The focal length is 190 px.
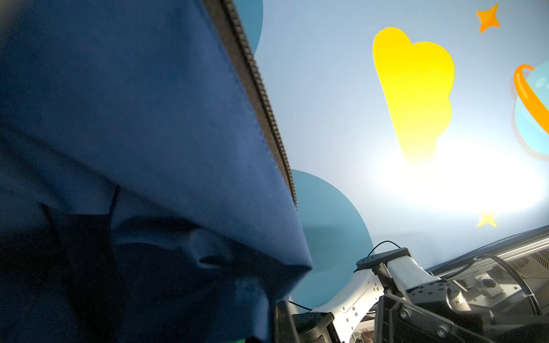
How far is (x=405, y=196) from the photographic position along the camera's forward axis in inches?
23.49

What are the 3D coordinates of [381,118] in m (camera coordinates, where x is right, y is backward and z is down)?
(0.300, -0.573, -0.134)

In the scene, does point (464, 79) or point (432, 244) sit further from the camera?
point (432, 244)

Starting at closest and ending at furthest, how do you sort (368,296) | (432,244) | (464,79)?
(368,296) → (464,79) → (432,244)

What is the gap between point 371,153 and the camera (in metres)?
0.587

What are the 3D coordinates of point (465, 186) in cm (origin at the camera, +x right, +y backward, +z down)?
(55.4, -58.0, 4.4)

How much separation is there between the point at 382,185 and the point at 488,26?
0.423 metres

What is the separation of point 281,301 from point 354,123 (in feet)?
1.887

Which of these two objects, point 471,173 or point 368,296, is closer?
point 368,296

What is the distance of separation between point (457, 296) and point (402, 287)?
0.387 feet

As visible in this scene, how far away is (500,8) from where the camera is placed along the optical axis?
521 mm

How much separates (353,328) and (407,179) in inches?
16.97

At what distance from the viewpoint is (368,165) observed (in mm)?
593

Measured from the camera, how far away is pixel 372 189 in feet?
1.971

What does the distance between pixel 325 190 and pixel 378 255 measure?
8.57 inches

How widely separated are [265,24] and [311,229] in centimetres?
57.2

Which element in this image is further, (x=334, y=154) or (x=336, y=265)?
(x=336, y=265)

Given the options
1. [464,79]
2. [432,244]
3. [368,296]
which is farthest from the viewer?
[432,244]

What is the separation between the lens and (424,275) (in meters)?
0.357

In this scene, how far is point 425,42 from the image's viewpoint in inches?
21.31

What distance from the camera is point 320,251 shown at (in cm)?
64.2

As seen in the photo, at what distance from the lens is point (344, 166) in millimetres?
598

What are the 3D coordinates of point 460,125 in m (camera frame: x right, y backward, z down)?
(0.506, -0.560, -0.115)
